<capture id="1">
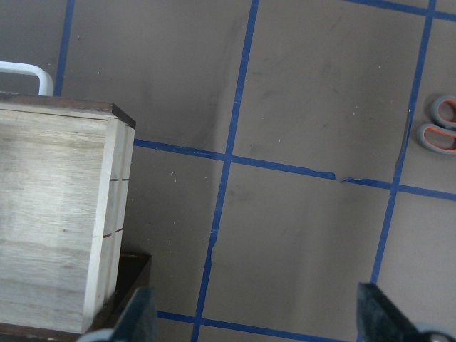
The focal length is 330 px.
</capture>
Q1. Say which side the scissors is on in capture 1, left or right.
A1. Right

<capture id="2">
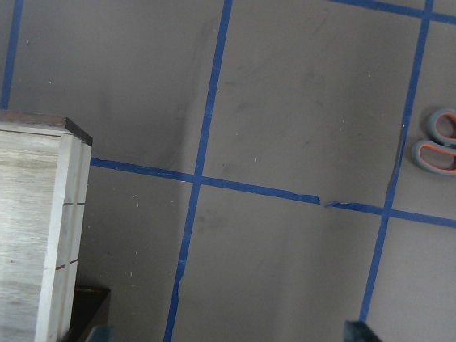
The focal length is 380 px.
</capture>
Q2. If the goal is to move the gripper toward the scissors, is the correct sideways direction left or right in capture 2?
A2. Right

